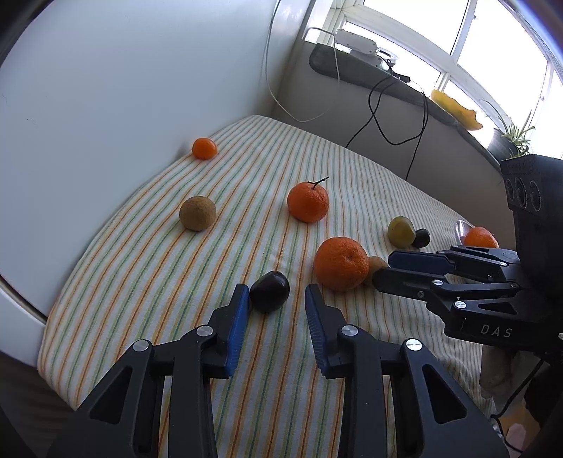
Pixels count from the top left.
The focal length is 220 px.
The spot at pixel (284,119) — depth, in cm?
About 52.7 centimeters from the camera.

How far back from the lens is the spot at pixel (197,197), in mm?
The depth is 147 millimeters.

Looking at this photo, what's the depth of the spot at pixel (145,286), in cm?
About 11.2 centimeters.

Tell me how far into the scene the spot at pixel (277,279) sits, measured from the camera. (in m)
Around 0.119 meters.

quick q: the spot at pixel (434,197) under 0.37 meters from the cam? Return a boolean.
False

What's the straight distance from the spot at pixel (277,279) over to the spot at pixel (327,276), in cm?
roughly 3.9 centimeters

